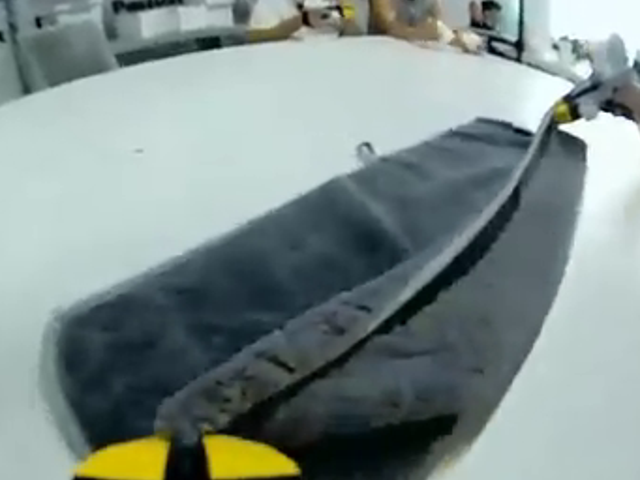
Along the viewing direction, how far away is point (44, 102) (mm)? 627 millimetres.
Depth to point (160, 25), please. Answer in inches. 74.5 inches from the camera.
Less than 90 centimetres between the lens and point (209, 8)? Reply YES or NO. NO.
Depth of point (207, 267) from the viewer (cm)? Roughly 23.8 centimetres from the viewpoint.
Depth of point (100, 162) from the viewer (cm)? The depth is 38.0 centimetres.
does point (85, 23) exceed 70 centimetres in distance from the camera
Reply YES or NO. YES.
